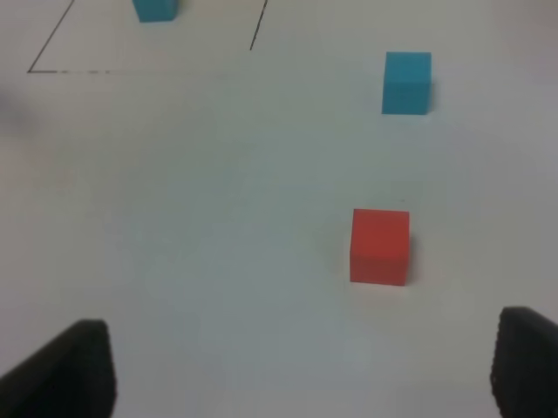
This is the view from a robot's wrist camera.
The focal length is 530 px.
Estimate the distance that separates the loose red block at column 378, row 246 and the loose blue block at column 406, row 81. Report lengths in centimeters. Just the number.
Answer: 17.4
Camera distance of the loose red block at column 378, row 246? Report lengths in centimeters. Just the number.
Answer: 37.0
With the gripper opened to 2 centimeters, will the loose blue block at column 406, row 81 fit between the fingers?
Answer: No.
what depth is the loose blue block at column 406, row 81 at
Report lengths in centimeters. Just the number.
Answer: 46.7
